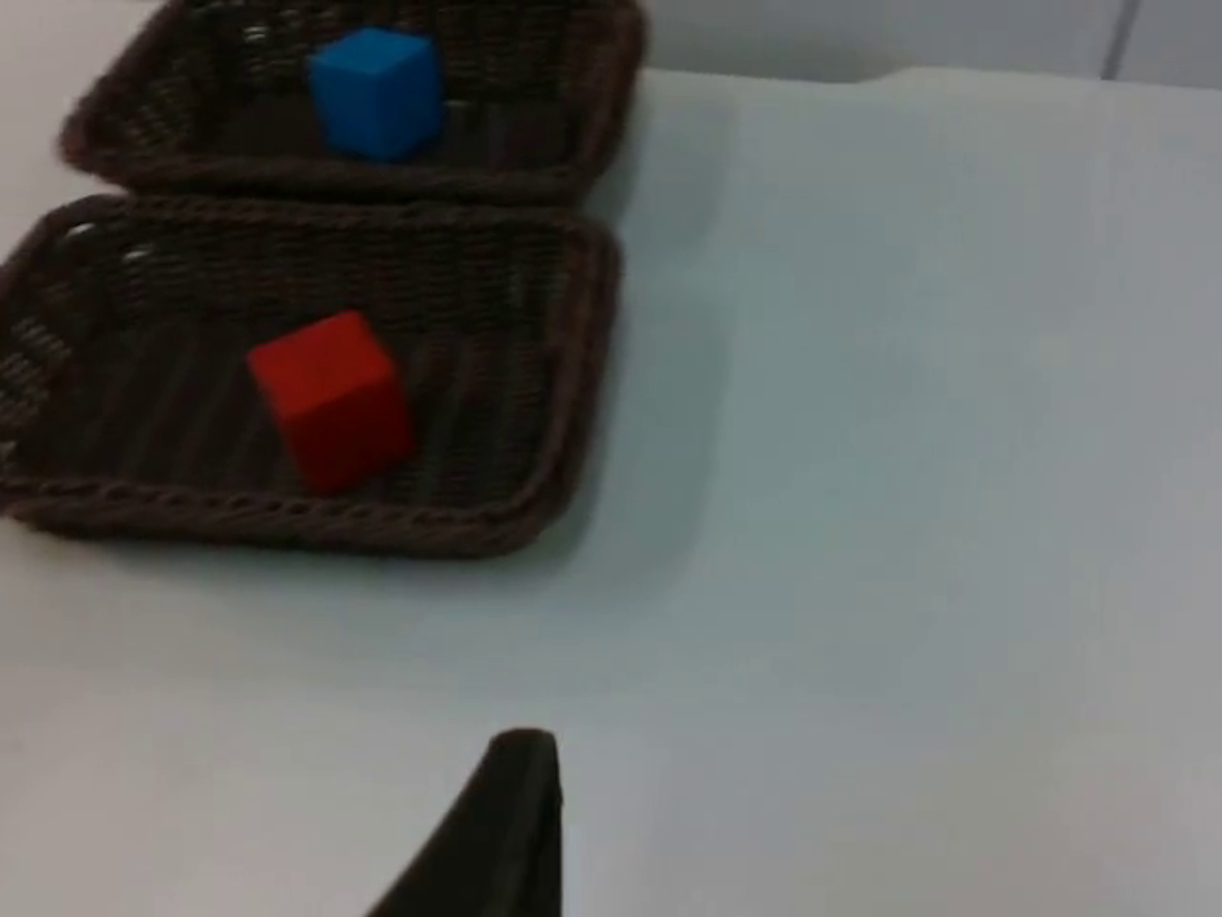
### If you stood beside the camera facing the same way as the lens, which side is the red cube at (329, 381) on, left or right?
Left.

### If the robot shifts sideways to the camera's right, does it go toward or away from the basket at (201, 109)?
Away from.

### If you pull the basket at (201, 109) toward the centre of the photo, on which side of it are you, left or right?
Right.

